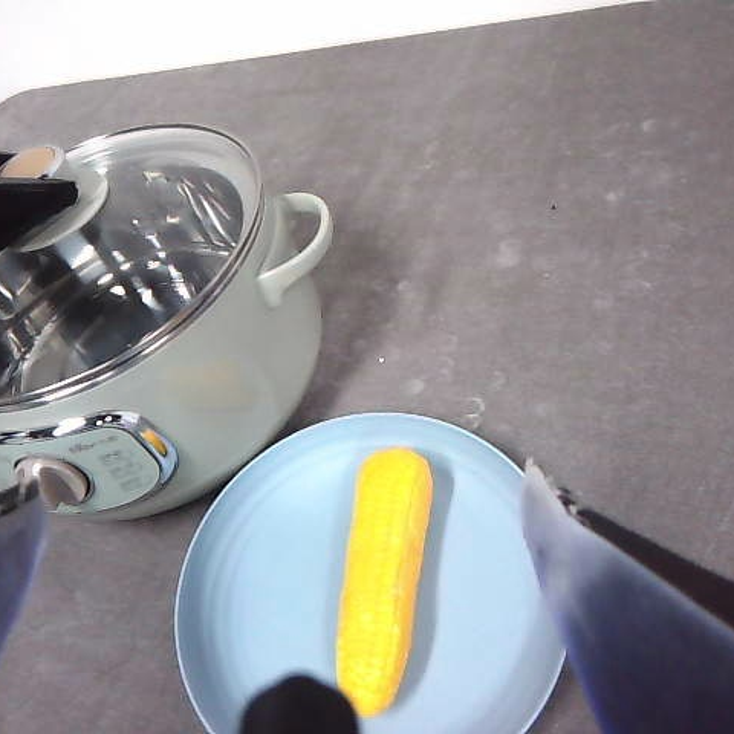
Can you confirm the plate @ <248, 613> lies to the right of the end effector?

No.

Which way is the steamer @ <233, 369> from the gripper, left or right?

The answer is left.

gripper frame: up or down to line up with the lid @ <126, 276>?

In the end effector's frame, pointing straight at the lid @ <126, 276> requires the gripper to move down.

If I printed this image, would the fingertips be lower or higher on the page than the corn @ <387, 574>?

The fingertips are higher in the image.

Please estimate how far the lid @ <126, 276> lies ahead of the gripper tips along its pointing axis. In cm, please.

Approx. 38.4 centimetres.

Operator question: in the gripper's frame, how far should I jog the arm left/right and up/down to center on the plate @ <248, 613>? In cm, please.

To line the gripper up with the plate @ <248, 613> in its own frame, it should move 2.1 centimetres left and 18.9 centimetres down.

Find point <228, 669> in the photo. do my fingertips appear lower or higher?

In the photo, the fingertips appear higher than point <228, 669>.

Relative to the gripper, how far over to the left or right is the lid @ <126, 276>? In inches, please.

Something like 4.7 inches left.

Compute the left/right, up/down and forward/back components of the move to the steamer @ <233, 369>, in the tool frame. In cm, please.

The gripper should go 3.0 centimetres left, 6.5 centimetres down and 23.3 centimetres forward.

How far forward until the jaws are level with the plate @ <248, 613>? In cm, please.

18.5 centimetres along the approach axis.

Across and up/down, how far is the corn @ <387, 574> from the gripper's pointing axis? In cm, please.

The sideways and vertical offset from the gripper's axis to the corn @ <387, 574> is 4.7 centimetres right and 13.9 centimetres down.

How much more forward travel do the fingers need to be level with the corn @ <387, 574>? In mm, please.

155 millimetres from the fingertips.

